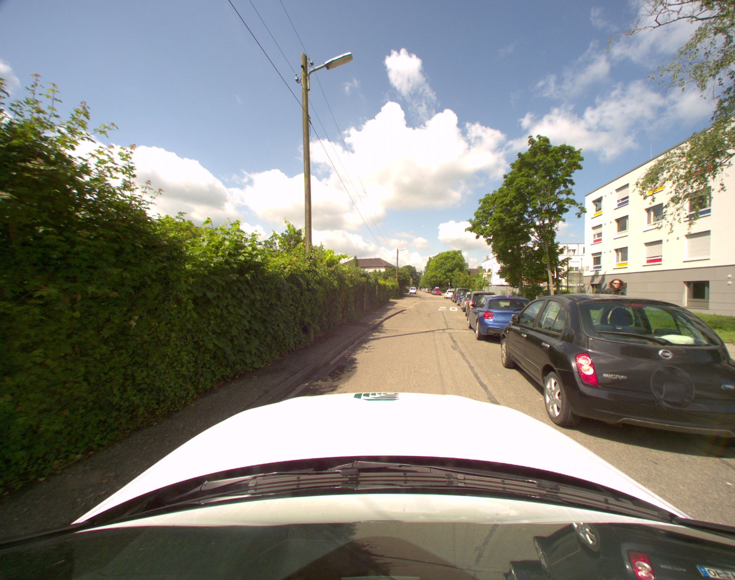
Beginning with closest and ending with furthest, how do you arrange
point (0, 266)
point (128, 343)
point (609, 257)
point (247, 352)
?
1. point (0, 266)
2. point (128, 343)
3. point (247, 352)
4. point (609, 257)

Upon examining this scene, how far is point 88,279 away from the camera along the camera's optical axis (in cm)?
242

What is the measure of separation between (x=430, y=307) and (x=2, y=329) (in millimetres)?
22961

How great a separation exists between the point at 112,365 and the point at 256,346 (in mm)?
2427

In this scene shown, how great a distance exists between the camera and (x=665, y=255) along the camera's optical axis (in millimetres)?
20789

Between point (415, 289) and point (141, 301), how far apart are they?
70.9 m

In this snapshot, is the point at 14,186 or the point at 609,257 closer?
the point at 14,186

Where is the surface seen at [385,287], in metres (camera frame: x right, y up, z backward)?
(1.23, 0.06, -26.93)

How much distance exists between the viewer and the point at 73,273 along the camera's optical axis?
236 centimetres

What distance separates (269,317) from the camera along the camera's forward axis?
17.5ft

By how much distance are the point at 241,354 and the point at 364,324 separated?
7205 millimetres

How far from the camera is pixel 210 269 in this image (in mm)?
4128

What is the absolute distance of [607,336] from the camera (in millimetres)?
3039

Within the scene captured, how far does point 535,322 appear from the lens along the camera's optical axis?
13.7 feet

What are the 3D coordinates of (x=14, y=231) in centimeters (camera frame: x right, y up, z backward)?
(-261, 41, -200)

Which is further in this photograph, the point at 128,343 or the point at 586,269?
the point at 586,269

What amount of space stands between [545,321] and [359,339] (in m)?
5.68

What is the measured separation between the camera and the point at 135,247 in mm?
2733

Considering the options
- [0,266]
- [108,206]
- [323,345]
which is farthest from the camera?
[323,345]

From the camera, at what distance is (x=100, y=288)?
8.06 feet

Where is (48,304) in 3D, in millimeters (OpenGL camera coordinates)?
(-2707, -133, -2294)

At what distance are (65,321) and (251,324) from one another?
2764mm

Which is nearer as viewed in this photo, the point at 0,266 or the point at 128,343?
the point at 0,266
